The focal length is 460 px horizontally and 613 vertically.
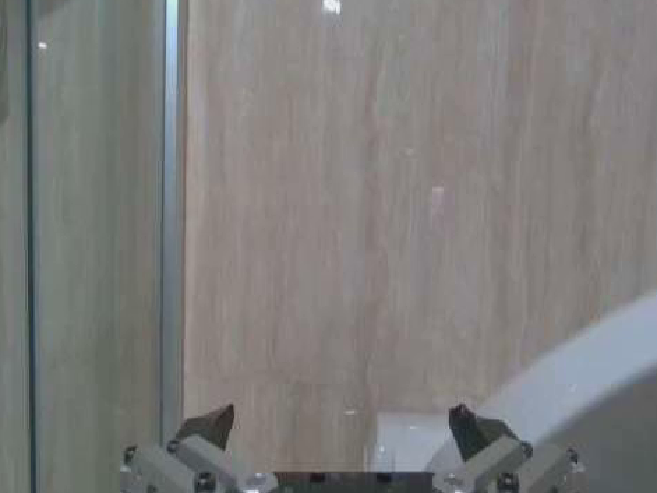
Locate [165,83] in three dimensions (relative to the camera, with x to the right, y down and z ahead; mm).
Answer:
(-302, -225, 845)

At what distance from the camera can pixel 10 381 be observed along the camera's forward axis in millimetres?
507

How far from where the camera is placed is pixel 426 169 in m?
0.856

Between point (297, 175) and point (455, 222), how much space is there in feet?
1.005

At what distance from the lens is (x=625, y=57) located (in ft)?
2.737

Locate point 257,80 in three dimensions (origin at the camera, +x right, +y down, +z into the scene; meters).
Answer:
(-0.135, -0.234, 0.869)

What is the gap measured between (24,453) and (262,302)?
441mm

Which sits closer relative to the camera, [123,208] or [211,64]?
[123,208]

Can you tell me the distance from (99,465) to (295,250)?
0.427 meters

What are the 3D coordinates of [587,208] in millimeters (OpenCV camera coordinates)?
(485, -52, 847)

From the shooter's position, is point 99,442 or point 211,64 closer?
point 99,442

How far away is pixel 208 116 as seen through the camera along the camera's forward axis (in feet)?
2.879

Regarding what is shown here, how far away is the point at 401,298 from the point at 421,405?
0.165m

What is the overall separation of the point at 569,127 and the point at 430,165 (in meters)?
0.260

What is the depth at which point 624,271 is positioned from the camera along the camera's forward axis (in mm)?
848

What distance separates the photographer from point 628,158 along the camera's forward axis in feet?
2.758

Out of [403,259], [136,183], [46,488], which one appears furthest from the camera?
[403,259]

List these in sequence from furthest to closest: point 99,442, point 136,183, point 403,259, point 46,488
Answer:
1. point 403,259
2. point 136,183
3. point 99,442
4. point 46,488

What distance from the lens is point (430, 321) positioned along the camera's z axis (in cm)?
86.8

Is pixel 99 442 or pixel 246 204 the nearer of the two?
pixel 99 442

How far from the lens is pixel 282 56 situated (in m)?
0.865

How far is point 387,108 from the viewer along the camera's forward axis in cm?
85.5

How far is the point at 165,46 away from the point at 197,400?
0.507 metres
